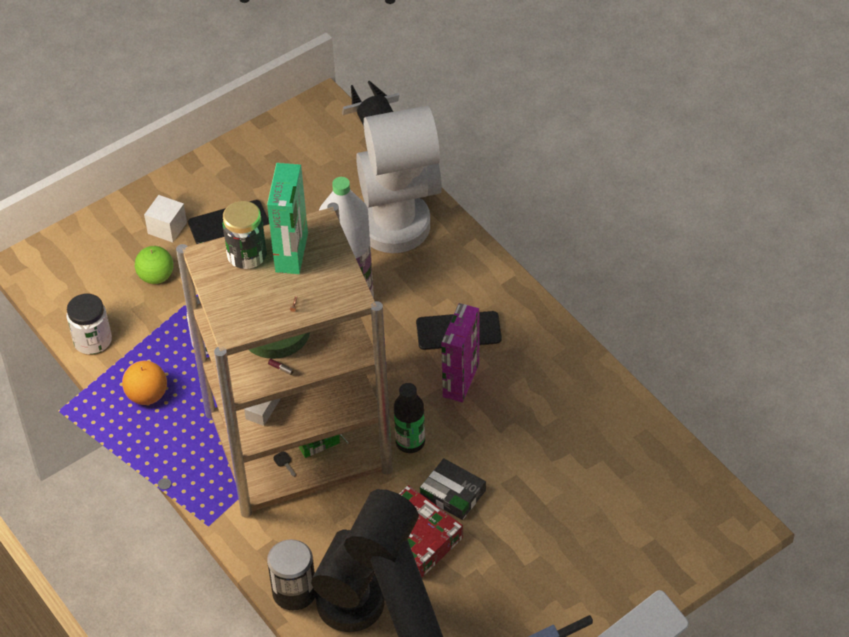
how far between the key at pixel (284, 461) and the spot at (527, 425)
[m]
0.43 m
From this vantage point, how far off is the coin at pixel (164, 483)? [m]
3.59 m
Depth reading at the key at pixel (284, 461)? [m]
3.59 m
